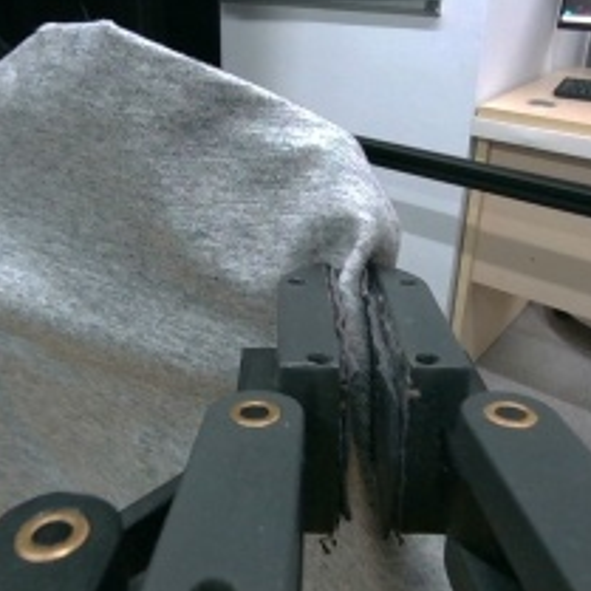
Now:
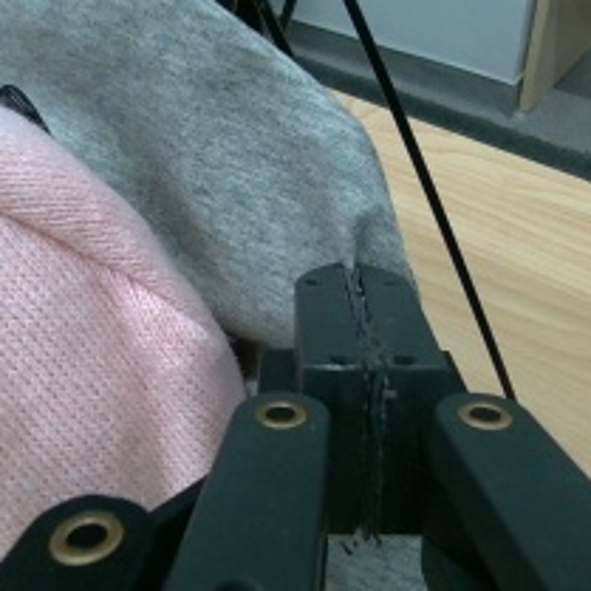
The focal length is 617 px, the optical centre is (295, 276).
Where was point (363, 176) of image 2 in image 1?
moved
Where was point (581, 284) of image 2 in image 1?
out of view
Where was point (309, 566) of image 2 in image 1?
on the gripper
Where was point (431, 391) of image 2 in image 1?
on the gripper
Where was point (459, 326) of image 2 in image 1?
out of view
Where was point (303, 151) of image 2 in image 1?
moved
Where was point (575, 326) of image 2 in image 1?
out of view
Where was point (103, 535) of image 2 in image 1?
on the gripper
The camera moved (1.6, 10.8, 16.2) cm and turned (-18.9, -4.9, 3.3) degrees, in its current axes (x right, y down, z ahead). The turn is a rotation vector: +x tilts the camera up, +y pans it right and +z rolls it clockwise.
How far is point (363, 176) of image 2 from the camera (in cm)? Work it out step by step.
Match in image 1: it moved, so can't triangulate
Depth ≈ 12.3 cm
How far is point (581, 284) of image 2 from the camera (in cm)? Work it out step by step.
Match in image 1: out of view, so can't triangulate
Depth ≈ 30.1 cm
